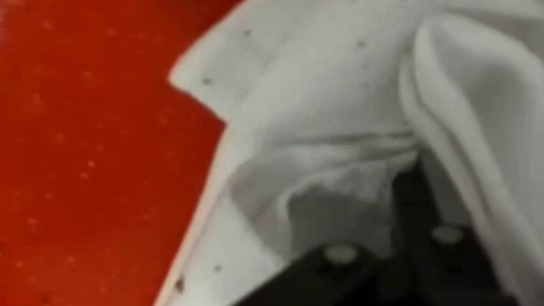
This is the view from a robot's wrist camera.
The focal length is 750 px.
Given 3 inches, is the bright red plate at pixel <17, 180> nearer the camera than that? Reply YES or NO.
NO
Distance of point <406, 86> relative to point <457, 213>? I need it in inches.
It comes to 1.1 inches.
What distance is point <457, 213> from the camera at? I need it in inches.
Its depth is about 5.5 inches.
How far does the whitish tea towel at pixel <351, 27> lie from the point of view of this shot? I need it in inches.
That's 6.0 inches.
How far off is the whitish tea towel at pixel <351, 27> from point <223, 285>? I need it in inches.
That's roughly 2.4 inches.
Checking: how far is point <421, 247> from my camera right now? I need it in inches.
I'd estimate 4.9 inches.
